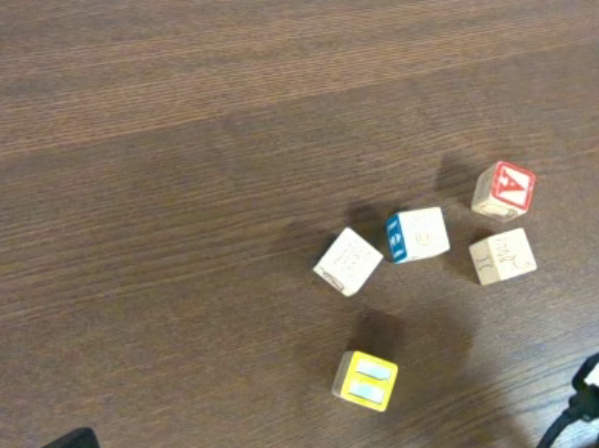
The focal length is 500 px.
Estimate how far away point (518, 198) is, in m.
0.351
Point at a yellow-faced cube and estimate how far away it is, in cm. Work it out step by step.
Location: (366, 376)
Endpoints: (337, 371), (391, 389)
Span in pixels = √((391 − 337)² + (389 − 371)²) = 57 px
Physical span ≈ 3.5 cm
Distance = focal length × physical span / span in pixels = 500 × 3.5 / 57 = 30.7 cm
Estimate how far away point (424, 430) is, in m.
0.340
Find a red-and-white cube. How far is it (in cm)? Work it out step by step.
Location: (506, 183)
Endpoints: (495, 219), (513, 165)
Span in pixels = √((513 − 495)² + (219 − 165)²) = 57 px
Physical span ≈ 4.0 cm
Distance = focal length × physical span / span in pixels = 500 × 4.0 / 57 = 35.1 cm
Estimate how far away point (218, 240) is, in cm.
33.1
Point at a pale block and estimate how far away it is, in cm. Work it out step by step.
Location: (344, 267)
Endpoints: (331, 285), (365, 241)
Span in pixels = √((365 − 331)² + (285 − 241)²) = 56 px
Physical span ≈ 3.5 cm
Distance = focal length × physical span / span in pixels = 500 × 3.5 / 56 = 31.2 cm
